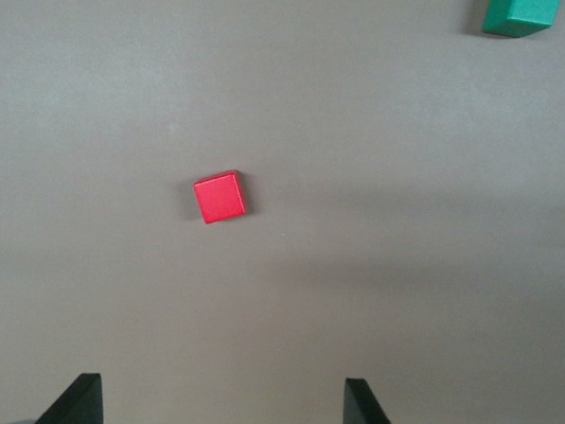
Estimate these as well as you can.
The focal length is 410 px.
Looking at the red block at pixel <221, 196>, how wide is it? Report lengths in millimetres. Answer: 51 mm
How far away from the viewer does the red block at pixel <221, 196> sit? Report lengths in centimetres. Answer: 47.3 cm
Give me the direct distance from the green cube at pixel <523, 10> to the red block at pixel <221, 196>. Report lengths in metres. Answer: 0.372 m
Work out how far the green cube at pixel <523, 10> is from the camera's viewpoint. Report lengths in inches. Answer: 16.7 in
